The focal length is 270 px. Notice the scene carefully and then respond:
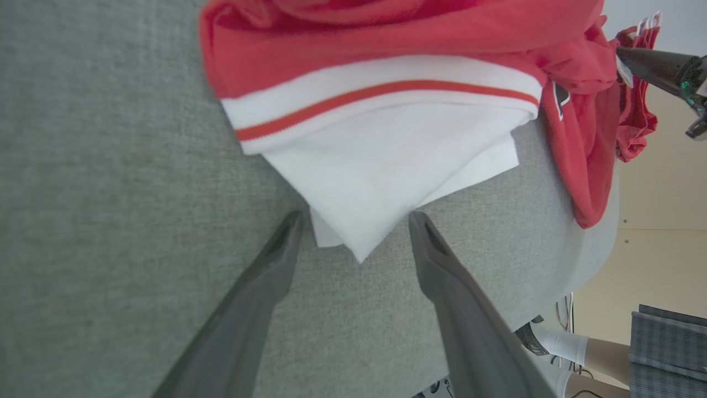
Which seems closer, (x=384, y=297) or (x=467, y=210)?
(x=384, y=297)

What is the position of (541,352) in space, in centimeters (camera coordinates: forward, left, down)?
(58.1, -42.4, 36.6)

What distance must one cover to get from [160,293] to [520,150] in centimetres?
19.8

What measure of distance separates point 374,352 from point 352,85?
0.107 metres

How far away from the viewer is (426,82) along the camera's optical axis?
3.71 inches

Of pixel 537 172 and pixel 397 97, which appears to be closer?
pixel 397 97

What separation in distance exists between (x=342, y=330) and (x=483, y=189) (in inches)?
4.13

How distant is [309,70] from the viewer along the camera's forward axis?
0.074 metres

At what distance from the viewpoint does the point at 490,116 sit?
0.112 m

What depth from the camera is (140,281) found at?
0.066m

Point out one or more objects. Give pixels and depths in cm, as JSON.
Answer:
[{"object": "white sleeve", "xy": [387, 165], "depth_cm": 9.5}]

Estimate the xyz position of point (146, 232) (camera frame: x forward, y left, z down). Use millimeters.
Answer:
(66, 51, 11)

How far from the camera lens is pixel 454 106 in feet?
0.338

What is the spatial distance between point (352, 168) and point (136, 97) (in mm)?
60

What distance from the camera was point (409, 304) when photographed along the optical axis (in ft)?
0.400

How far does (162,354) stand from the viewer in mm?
71

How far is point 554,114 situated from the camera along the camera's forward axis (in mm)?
171

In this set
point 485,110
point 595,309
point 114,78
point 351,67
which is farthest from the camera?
point 595,309
